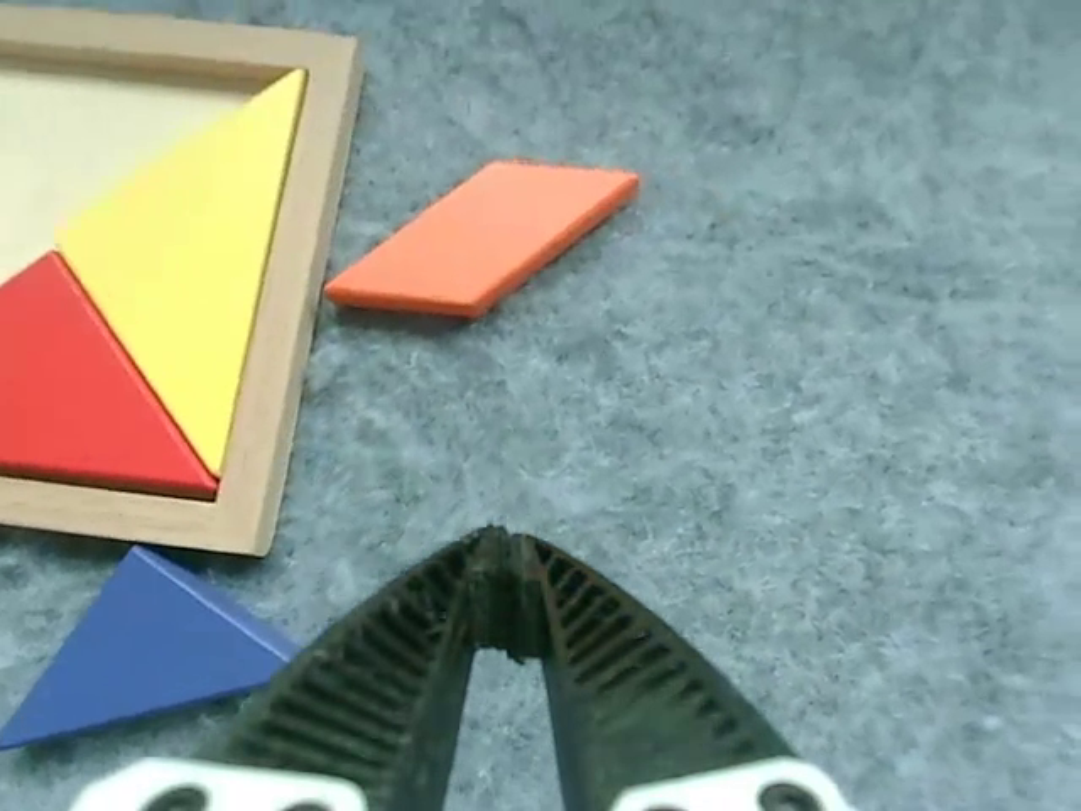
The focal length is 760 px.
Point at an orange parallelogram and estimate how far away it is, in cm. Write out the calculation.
Location: (483, 237)
Edges: (449, 192), (520, 286)
Span in the image = √((520 - 449)² + (286 - 192)²) = 118 px
Actual span ≈ 2.7 cm
Depth = focal length · actual span / span in the image = 760 · 2.7 / 118 = 17.4 cm
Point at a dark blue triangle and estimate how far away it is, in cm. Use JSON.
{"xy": [146, 646], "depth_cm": 15.3}
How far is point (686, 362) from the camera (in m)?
0.17
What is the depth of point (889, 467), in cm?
16.6
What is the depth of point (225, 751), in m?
0.08
